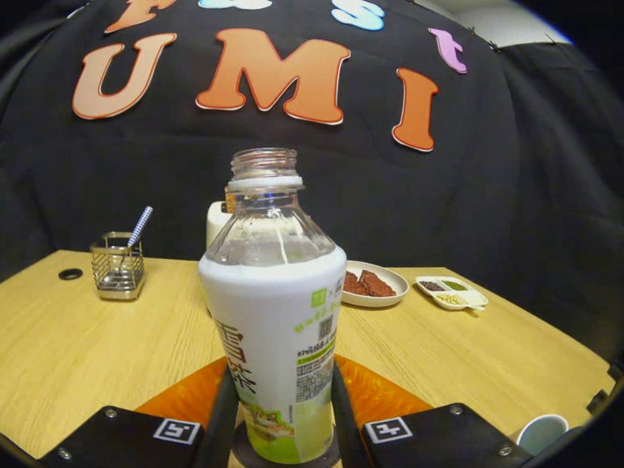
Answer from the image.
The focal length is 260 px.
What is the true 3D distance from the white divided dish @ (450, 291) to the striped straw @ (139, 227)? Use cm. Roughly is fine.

58 centimeters.

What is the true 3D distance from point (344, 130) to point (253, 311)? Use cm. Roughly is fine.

59 centimeters.

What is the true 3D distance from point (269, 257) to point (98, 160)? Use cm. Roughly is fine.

62 centimeters.

